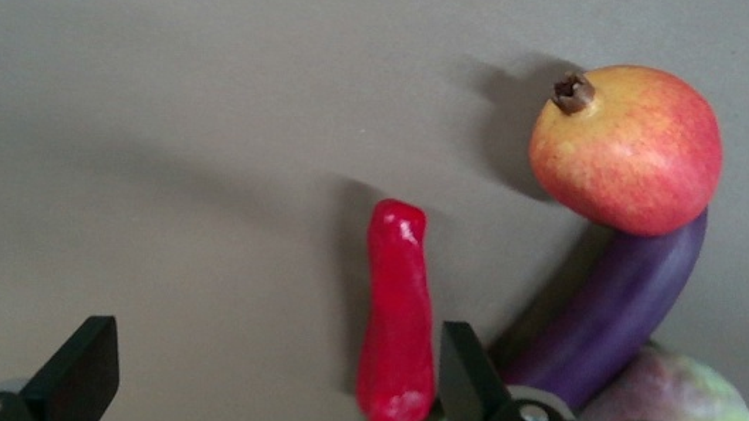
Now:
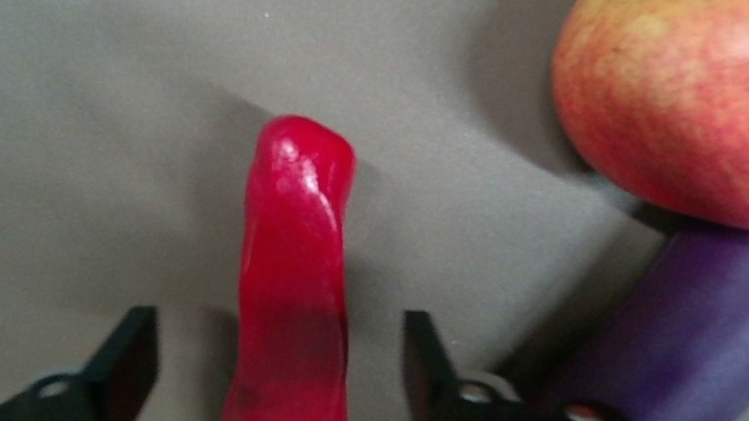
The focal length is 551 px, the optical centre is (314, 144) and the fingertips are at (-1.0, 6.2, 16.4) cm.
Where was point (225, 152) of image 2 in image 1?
[346, 209]
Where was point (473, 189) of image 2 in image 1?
[494, 214]
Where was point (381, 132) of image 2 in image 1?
[435, 186]
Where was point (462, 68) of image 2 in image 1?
[479, 146]
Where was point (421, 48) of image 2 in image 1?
[454, 138]
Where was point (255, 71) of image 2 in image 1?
[358, 163]
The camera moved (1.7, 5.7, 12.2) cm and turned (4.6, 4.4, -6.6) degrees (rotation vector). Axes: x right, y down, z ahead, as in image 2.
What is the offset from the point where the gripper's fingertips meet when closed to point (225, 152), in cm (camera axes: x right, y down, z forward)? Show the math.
Same point in image 1: (346, 209)
Lens distortion: small
With the camera's turn undone = (346, 209) rotated by (-4.6, -4.4, 6.6) degrees = (294, 255)
Parallax in y = 255 − 152 = 103 px
Pixels from centre = 255 − 144 = 111 px
Depth = (focal length × move down − pixels from centre × move ahead) / parallax = (551 × 5.7 − 111 × 12.2) / 103 = (3140.7 − 1354.2) / 103 = 1786.5 / 103 = 17.3 cm
Right of the camera = (x − centre x) × depth / focal length = (225 − 314) × 17.3 / 551 = -2.8 cm
Down from the camera = (y − centre y) × depth / focal length = (152 − 144) × 17.3 / 551 = 0.3 cm
Offset = (right, down, depth) − fingertips = (-2.8, 0.3, 17.3) − (-1.0, 6.2, 16.4) = (-1.8, -5.9, 0.9) cm
Between the fingers? no
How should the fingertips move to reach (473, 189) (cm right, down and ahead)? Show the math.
Same point in image 1: (494, 214)
Lens distortion: small
With the camera's turn undone = (494, 214) rotated by (-4.6, -4.4, 6.6) degrees = (439, 275)
Parallax in y = 275 − 189 = 86 px
Pixels from centre = 275 − 144 = 131 px
Depth = (focal length × move down − pixels from centre × move ahead) / parallax = (551 × 5.7 − 131 × 12.2) / 86 = (3140.7 − 1598.2) / 86 = 1542.5 / 86 = 17.9 cm
Right of the camera = (x − centre x) × depth / focal length = (473 − 314) × 17.9 / 551 = 5.2 cm
Down from the camera = (y − centre y) × depth / focal length = (189 − 144) × 17.9 / 551 = 1.5 cm
Offset = (right, down, depth) − fingertips = (5.2, 1.5, 17.9) − (-1.0, 6.2, 16.4) = (6.2, -4.7, 1.5) cm
Between the fingers? no
